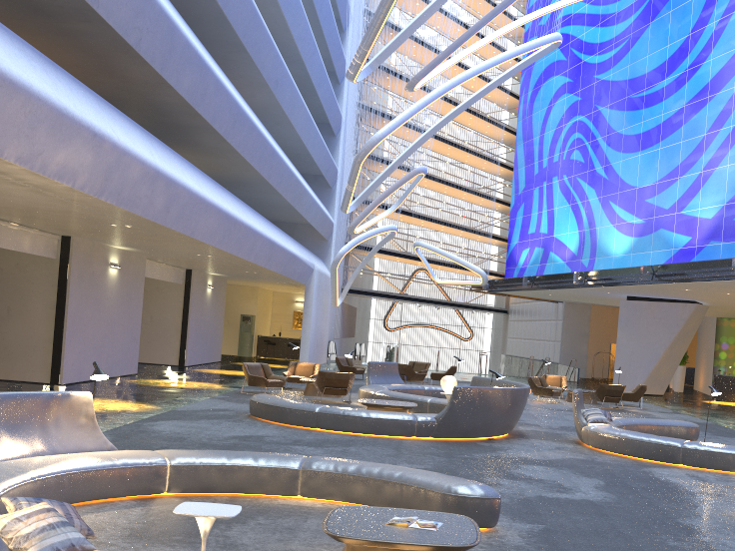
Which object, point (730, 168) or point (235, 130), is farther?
point (730, 168)

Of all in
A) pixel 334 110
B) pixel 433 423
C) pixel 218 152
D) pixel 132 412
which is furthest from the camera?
pixel 334 110

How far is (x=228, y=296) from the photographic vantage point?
44.1 metres

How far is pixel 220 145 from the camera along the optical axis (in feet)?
84.6

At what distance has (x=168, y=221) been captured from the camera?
16773mm

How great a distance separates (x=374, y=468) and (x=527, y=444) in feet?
23.6

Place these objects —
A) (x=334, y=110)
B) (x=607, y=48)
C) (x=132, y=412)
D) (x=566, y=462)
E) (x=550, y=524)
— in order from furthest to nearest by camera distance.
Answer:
(x=334, y=110)
(x=607, y=48)
(x=132, y=412)
(x=566, y=462)
(x=550, y=524)

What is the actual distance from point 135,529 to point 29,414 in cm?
189

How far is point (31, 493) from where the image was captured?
299 inches

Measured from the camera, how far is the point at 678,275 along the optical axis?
95.9ft

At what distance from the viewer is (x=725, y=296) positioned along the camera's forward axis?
107 feet

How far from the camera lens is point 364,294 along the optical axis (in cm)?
5058

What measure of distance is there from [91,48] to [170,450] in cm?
1061

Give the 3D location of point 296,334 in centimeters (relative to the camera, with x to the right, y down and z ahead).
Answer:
(-386, 324, 4814)

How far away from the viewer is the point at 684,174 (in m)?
30.8

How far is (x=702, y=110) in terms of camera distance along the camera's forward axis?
3021 cm

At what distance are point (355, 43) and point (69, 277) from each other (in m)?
14.4

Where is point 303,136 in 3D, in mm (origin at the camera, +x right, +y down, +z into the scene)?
(-2331, -5062, 32906)

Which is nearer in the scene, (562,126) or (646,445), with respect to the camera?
(646,445)

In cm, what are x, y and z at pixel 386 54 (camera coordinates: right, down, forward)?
(56, -613, 2508)

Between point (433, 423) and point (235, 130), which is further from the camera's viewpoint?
point (235, 130)

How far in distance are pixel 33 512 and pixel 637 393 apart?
2476 centimetres

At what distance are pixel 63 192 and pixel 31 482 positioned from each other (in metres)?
6.28
